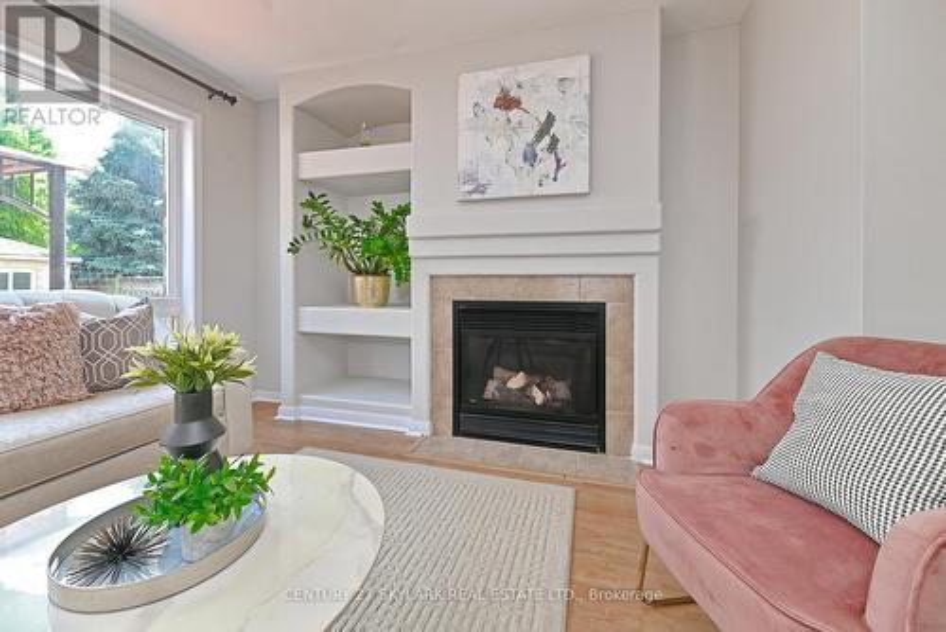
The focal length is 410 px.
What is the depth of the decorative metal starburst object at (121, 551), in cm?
81.8
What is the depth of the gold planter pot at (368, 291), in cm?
301.2
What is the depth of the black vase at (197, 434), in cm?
95.3
